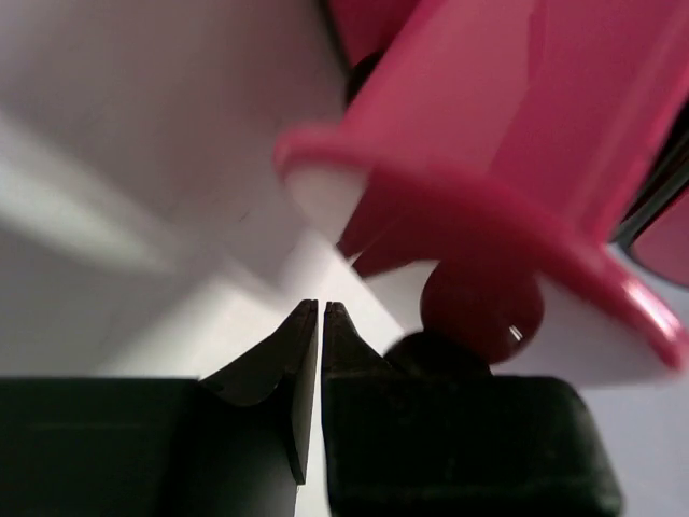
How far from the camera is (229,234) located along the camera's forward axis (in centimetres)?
15.8

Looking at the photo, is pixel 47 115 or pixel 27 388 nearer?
pixel 27 388

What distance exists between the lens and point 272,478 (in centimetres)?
6.3

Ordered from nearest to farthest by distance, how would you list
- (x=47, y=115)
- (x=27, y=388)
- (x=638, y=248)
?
(x=27, y=388) < (x=47, y=115) < (x=638, y=248)

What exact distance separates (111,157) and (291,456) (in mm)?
84

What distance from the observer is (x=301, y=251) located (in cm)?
21.1

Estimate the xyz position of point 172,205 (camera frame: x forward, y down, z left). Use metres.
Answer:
(0.129, -0.018, 0.050)

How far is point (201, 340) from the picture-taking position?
6.72 inches

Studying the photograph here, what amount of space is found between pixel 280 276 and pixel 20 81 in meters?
0.132

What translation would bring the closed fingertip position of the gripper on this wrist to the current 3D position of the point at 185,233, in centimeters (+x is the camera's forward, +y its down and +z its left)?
(-1.1, -2.6, 4.4)

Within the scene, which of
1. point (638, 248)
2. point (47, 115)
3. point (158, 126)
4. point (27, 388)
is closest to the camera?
point (27, 388)

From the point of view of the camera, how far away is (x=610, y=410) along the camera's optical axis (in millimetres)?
731

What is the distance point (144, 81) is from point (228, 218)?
2.26 inches

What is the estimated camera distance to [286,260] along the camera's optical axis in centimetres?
20.2

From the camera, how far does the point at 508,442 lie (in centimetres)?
3.1

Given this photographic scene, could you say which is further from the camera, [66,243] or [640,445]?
[640,445]

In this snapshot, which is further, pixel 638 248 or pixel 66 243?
pixel 638 248

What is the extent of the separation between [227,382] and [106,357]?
7.6 cm

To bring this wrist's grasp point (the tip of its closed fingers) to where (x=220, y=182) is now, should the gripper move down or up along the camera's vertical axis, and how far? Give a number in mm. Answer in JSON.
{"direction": "up", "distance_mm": 44}

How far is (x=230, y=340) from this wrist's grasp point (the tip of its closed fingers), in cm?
6.1

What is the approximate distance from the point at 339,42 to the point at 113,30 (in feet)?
0.309

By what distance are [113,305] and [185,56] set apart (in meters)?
0.074

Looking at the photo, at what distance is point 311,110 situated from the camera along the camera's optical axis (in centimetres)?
16.8

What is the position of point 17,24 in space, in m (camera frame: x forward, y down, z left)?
(0.079, -0.045, 0.060)

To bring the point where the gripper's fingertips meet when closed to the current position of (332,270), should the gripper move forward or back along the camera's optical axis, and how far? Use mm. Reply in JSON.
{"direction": "forward", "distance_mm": 102}

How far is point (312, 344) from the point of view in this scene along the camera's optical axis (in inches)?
4.21

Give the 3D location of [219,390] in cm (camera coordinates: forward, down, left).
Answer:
(7.0, 2.1, 2.0)
